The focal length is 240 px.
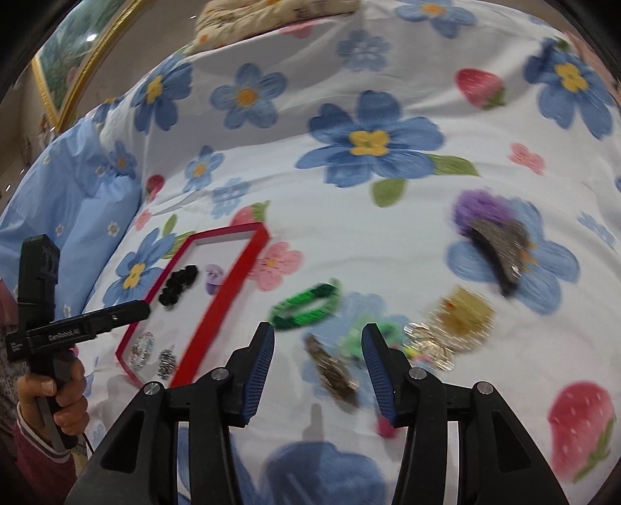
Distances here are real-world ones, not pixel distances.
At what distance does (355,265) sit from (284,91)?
1.383 feet

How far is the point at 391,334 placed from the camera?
0.638ft

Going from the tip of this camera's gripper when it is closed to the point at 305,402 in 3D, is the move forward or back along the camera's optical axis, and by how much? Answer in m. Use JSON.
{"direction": "forward", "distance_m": 0.058}

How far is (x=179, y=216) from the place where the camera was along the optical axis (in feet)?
1.739

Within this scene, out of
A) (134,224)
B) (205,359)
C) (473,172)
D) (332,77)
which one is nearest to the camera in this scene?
(205,359)

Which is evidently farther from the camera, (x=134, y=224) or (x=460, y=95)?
(x=134, y=224)

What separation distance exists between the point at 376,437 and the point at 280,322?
0.482 feet

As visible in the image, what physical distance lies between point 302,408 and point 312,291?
120mm

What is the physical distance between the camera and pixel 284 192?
1.327 ft

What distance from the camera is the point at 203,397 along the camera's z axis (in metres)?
0.064

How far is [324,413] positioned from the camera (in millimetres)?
176

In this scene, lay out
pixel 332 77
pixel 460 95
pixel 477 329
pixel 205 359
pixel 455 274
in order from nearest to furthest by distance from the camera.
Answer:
pixel 477 329 < pixel 455 274 < pixel 205 359 < pixel 460 95 < pixel 332 77

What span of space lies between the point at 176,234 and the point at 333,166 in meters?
0.384

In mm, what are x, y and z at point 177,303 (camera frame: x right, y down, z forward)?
(-229, 62, 347)

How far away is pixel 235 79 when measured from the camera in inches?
15.56

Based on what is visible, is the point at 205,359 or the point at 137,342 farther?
the point at 137,342

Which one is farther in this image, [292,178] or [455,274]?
[292,178]

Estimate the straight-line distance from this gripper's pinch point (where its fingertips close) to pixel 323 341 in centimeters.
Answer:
10.0

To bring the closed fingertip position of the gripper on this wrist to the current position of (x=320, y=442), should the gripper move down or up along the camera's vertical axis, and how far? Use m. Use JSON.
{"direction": "down", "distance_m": 0.097}

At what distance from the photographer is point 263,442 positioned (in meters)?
0.163

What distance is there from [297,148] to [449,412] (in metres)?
0.513

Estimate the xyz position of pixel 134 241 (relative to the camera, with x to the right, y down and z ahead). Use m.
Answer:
(-0.539, -0.076, 0.558)

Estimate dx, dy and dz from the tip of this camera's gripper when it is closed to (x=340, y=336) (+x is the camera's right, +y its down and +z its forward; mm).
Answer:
(22, 30, 90)

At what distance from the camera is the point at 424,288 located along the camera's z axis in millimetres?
218

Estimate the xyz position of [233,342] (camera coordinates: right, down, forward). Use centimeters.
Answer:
(-9.5, 8.7, 25.5)

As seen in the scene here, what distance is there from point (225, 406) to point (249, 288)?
245mm

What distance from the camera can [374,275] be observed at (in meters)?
0.248
